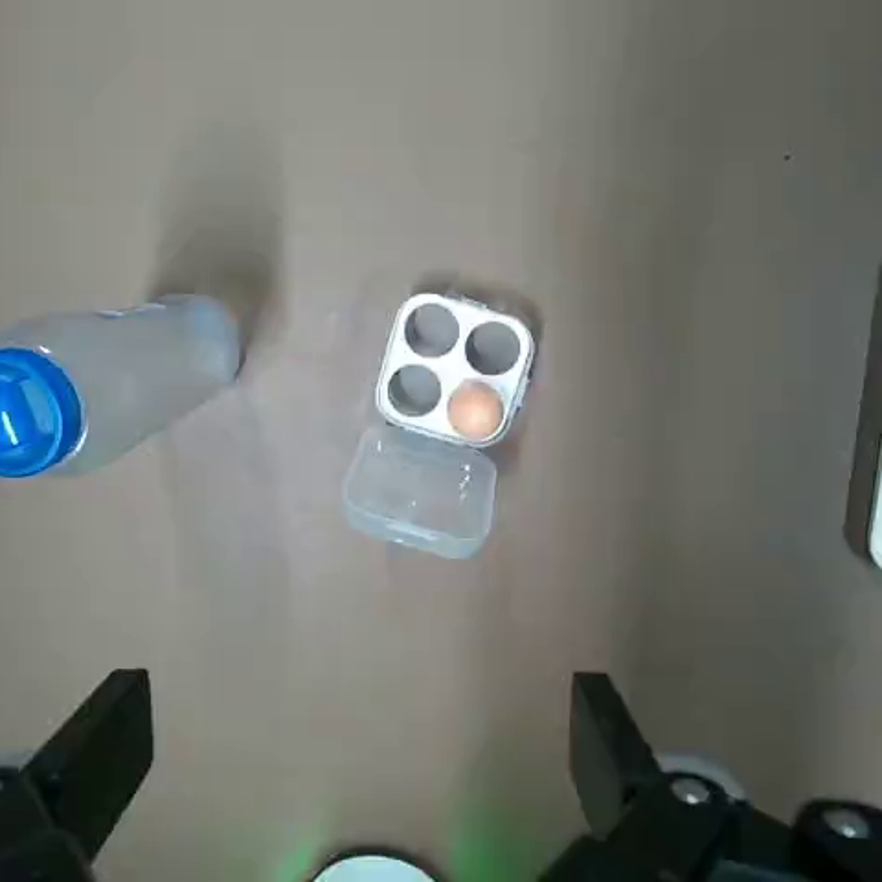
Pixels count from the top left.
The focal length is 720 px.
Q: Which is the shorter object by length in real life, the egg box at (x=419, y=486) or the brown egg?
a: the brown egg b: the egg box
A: a
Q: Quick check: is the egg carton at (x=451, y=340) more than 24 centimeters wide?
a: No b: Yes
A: a
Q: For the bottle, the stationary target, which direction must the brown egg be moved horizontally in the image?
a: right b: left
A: b
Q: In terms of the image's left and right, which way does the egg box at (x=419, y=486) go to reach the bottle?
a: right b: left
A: b
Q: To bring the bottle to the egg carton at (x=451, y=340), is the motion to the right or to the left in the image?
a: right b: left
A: a
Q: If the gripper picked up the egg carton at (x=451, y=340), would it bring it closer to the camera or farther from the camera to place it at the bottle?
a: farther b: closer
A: b
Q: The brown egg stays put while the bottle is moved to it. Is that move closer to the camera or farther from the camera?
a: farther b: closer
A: a
